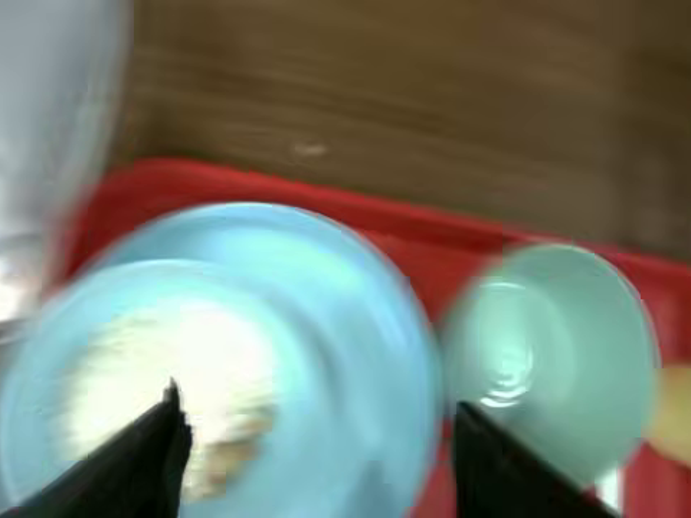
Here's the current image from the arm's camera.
- which is deeper the surface at (624,207) or the surface at (202,61)
- the surface at (624,207)
- When you look at this picture and think about how far things are from the camera, which would you say is nearer, the surface at (435,112) or the surface at (154,147)?
- the surface at (154,147)
- what depth is the surface at (575,334) at
(in mm)
- ~280 mm
- Which has the lower depth value, the surface at (180,141) or the surface at (520,307)?
- the surface at (180,141)
- Calculate the distance from the surface at (520,307) to the surface at (202,61). (in mm)
- ~223 mm
- How much distance lies between the surface at (180,141) and the surface at (575,334), point to point? (in mm)
- ~246 mm
